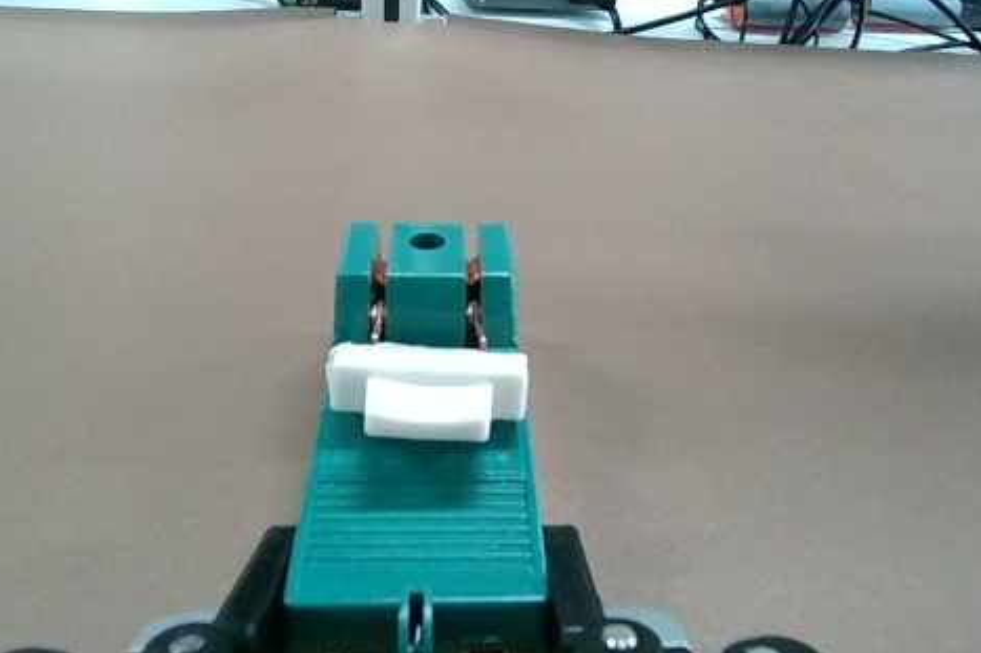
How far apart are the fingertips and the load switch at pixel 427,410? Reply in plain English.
Straight-line range from the fingertips to the load switch at pixel 427,410: 40 mm.
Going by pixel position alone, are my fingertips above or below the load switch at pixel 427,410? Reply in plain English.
In the image, the fingertips are below the load switch at pixel 427,410.
